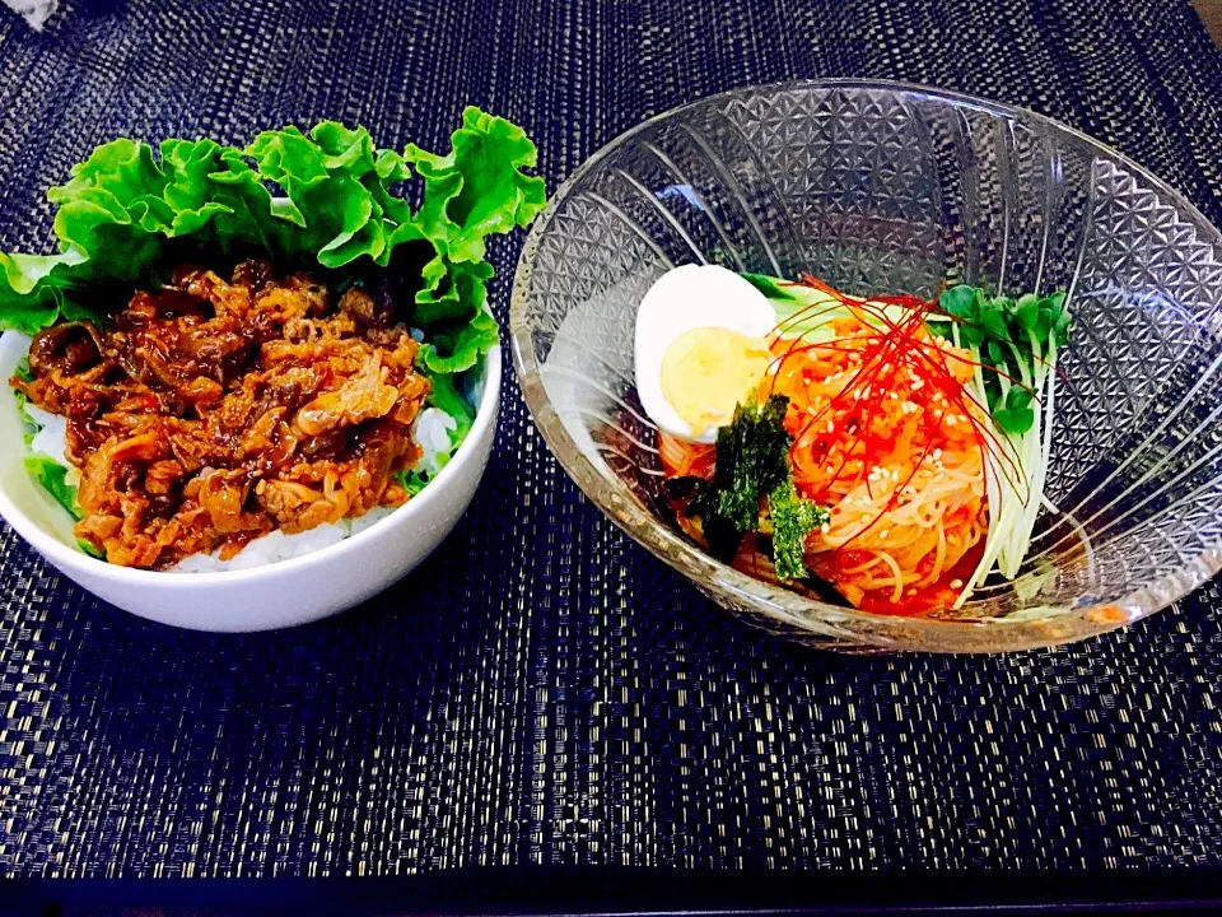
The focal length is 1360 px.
Find the depth of the boiled egg half @ (x=700, y=349). In centimetres, please.
=> 38 centimeters.
Work out how far the surface at (x=741, y=395) is from the egg white @ (x=686, y=315). In centimetres, please.
=> 3 centimeters.
Who is nearer to the camera, the surface at (x=101, y=121) or the egg yolk @ (x=712, y=375)?
=> The egg yolk @ (x=712, y=375).
